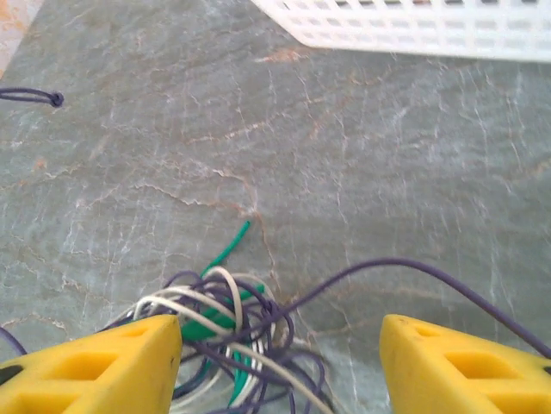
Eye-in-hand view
Estimate how far from the lens the spot at (89,114) is. I need it in centimeters. -> 28.4
Okay, the spot at (455,238) versus the spot at (327,229): which one's closer to the camera? -> spot at (455,238)
Tell me the distance from the viewpoint to the spot at (430,291). I need it in centimeters. -> 13.5
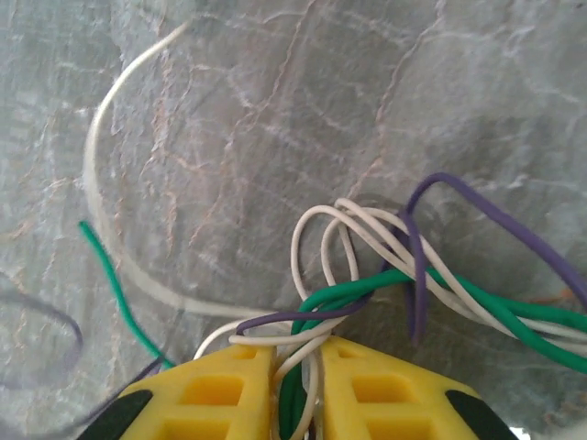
Estimate how far from the lens the spot at (72,425) is. I need it in centimeters. -> 16.5
Okay, the spot at (342,294) versus the spot at (167,388): which one's closer to the camera? -> spot at (167,388)
Tell me the distance from the viewpoint to the spot at (95,407). I need it in centimeters. -> 15.5
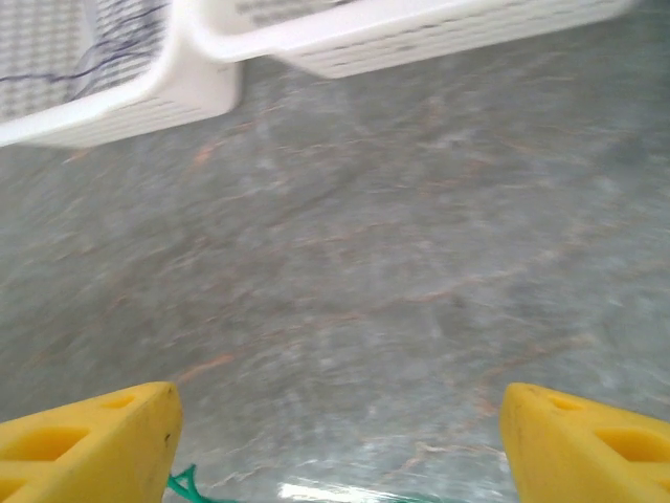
Estimate how far from the lens the spot at (589,321) is. I need it in centimeters. -> 21.9
Okay, the spot at (42,339) versus the spot at (120,423): which one's closer to the camera? -> spot at (120,423)
Tell me the distance from the viewpoint to the spot at (151,435). I need it in centimeters. -> 8.1
